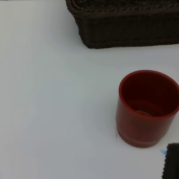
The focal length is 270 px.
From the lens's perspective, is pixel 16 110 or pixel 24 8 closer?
pixel 16 110

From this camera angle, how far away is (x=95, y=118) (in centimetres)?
45.3

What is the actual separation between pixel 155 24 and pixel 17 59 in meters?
0.273

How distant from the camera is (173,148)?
0.115 metres

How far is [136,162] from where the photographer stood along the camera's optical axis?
1.347ft

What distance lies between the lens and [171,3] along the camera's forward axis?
2.217ft

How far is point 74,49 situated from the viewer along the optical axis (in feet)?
1.827

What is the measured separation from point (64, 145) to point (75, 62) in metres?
0.181

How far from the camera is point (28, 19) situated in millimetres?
612

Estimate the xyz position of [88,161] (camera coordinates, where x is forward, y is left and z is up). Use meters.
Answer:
(0.405, 0.001, -0.107)

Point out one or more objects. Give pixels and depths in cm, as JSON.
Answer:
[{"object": "cup", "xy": [150, 105], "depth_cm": 44.6}]

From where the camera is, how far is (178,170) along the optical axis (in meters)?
0.111

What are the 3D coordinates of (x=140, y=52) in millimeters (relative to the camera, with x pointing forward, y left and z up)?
(565, -104, 77)

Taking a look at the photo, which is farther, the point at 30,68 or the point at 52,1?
the point at 52,1

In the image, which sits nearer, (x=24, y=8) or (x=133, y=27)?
(x=133, y=27)

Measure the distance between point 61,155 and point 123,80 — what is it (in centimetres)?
14.5

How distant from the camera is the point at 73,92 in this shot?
0.483m

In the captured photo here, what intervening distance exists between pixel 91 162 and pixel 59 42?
27.2 cm
